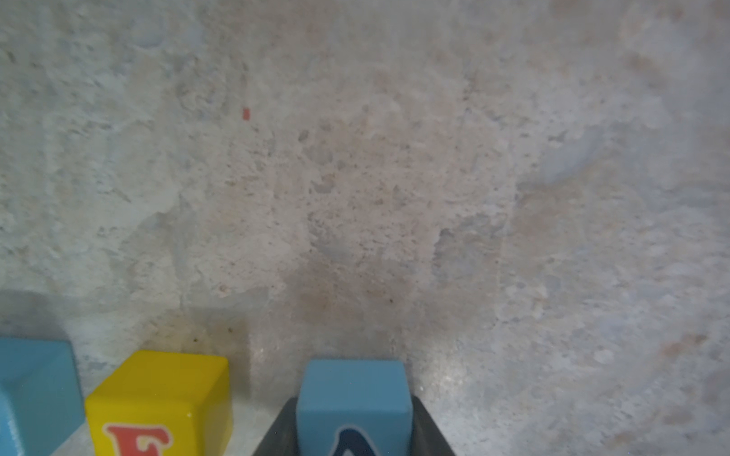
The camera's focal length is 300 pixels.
Quick check: how far is the surface at (x=259, y=300) from the block @ (x=350, y=423), in centimeters?
3.8 cm
If I'm looking through this camera, how far away is the surface at (x=21, y=322), in centimeters?
8.5 cm
Camera distance of the block @ (x=350, y=423), in centimeters?
7.2 cm
